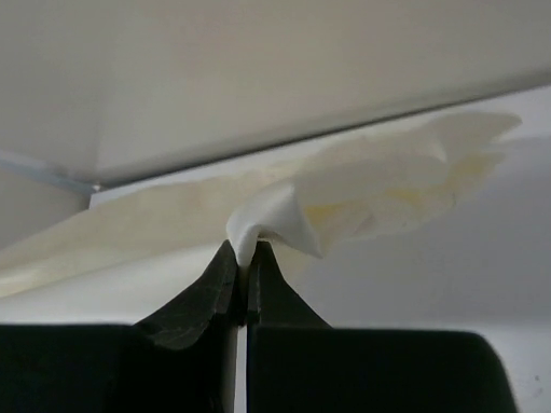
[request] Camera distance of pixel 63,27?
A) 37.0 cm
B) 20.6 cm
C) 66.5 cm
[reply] A) 37.0 cm
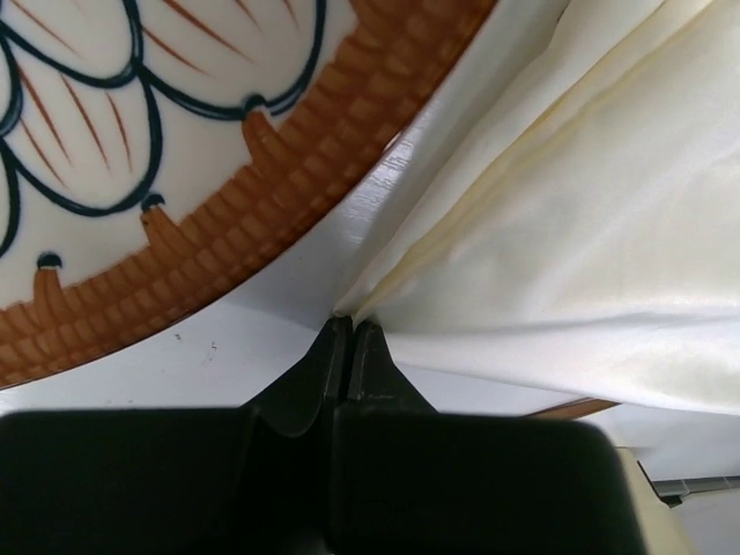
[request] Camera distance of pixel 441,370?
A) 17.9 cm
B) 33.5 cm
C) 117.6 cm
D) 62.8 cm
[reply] A) 17.9 cm
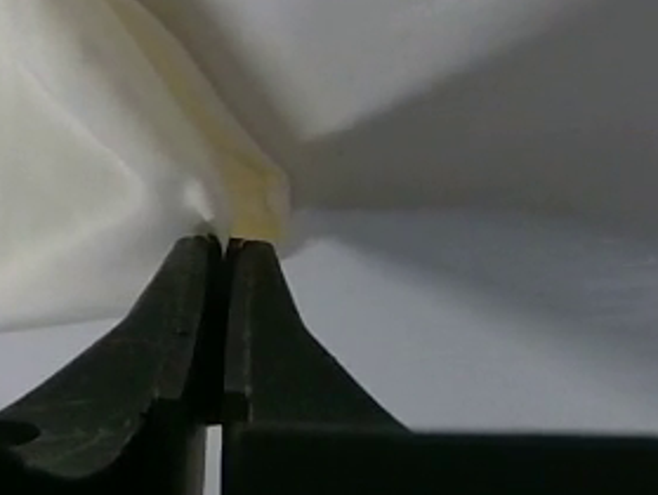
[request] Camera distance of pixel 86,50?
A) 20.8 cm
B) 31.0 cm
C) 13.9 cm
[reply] C) 13.9 cm
